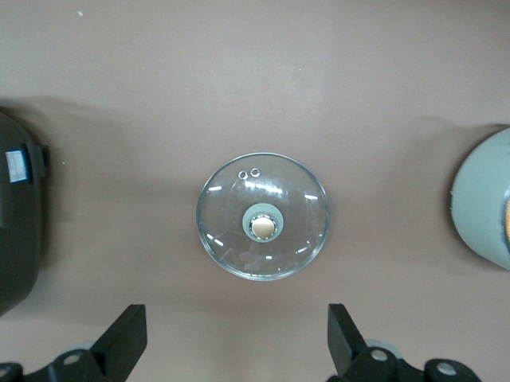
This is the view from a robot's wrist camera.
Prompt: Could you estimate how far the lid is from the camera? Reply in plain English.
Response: In camera coordinates, the lid has a depth of 503 millimetres.

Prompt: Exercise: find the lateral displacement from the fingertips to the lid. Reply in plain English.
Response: With respect to the gripper tips, the lateral displacement of the lid is 19 millimetres to the right.

